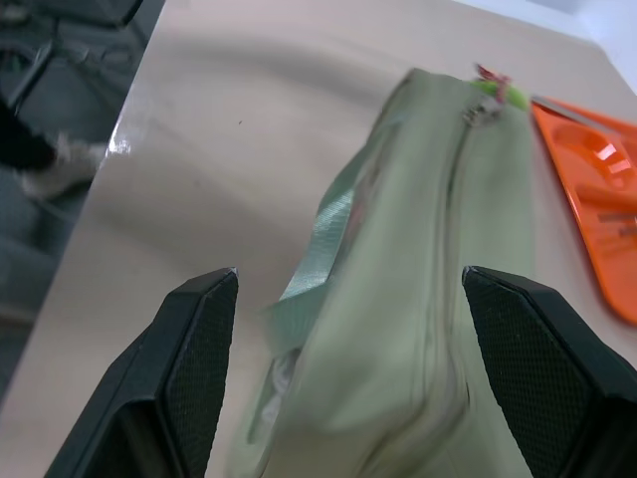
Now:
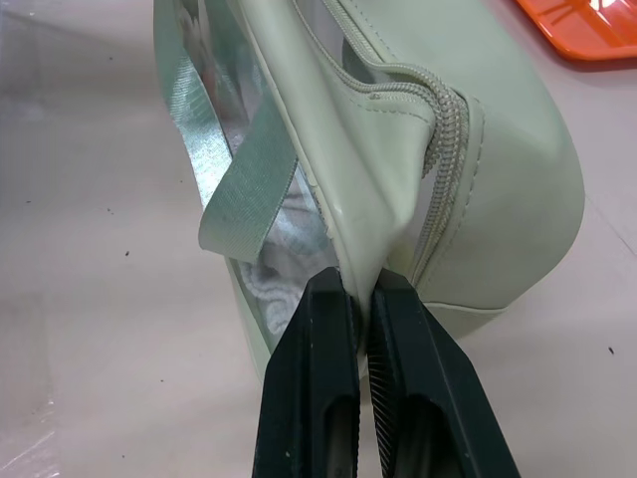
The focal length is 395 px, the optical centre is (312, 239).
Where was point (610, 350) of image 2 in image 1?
out of view
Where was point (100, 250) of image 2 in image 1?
hidden
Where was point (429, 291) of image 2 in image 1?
out of view
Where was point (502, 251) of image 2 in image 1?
out of view
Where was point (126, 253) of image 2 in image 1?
hidden
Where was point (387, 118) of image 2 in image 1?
out of view
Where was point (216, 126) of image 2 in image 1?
[263, 346]
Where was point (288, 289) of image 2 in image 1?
out of view
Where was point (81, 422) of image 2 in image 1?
out of view
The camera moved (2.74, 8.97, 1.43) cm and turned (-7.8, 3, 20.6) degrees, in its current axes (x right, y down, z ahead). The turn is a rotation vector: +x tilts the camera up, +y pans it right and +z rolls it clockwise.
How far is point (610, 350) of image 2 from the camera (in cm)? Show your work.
In image 1: out of view, so can't triangulate
Depth ~ 22.5 cm
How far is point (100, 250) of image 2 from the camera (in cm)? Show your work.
In image 1: hidden, so can't triangulate
Depth ~ 22.8 cm
